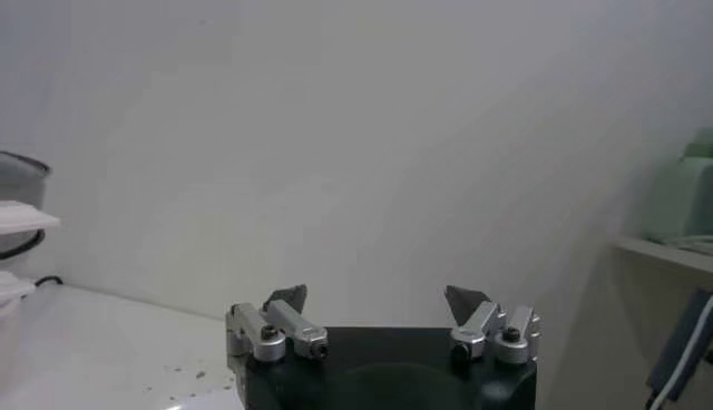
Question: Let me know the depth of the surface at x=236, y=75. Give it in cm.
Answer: 56.8 cm.

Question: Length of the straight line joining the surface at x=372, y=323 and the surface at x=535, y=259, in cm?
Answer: 28.1 cm.

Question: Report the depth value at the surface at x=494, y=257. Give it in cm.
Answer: 58.7 cm.

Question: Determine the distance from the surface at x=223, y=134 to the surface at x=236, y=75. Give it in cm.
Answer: 9.3 cm.

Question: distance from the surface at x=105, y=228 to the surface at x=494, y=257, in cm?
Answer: 63.4 cm.

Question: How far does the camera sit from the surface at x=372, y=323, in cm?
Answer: 60.5 cm.

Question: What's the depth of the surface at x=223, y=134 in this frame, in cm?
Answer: 57.8 cm.

